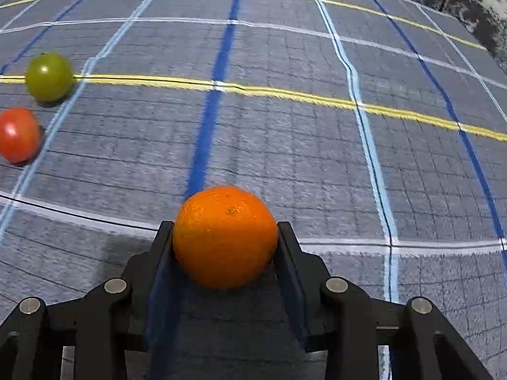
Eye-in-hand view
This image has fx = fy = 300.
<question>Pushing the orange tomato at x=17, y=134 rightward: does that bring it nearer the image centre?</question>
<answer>yes</answer>
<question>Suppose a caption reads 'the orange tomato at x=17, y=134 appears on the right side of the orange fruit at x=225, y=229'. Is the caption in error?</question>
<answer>yes</answer>
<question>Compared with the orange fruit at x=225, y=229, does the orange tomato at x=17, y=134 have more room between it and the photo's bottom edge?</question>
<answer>yes</answer>
